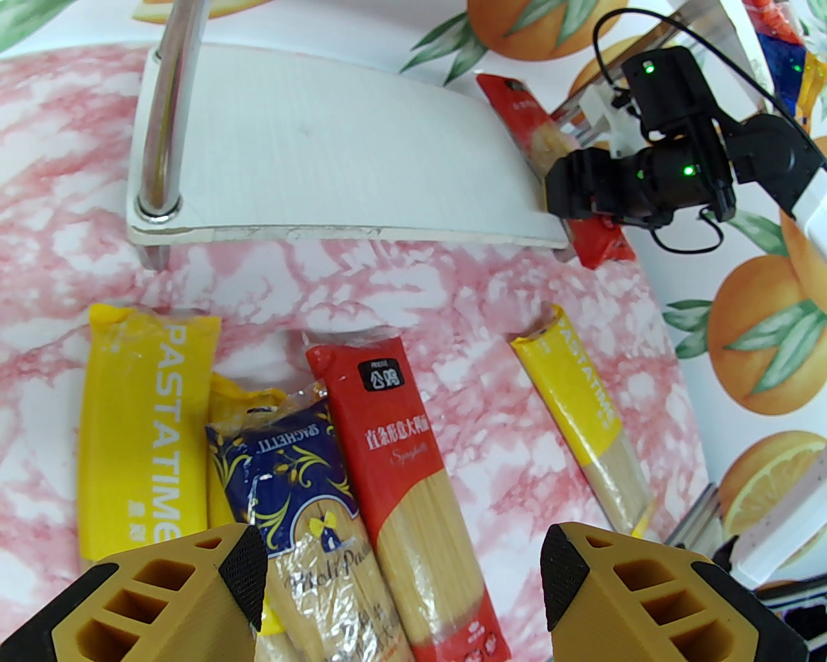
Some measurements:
- To centre the yellow-sleeved spaghetti pack at (552, 355) by extending the frame, which side should I extend, left or right?
- Right
- Suppose someone exchanges the positions of the yellow-sleeved spaghetti pack at (552, 355) and the wide yellow pack at (142, 445); where would the wide yellow pack at (142, 445) sit relative to the yellow-sleeved spaghetti pack at (552, 355) in the photo, right or left?
- Right
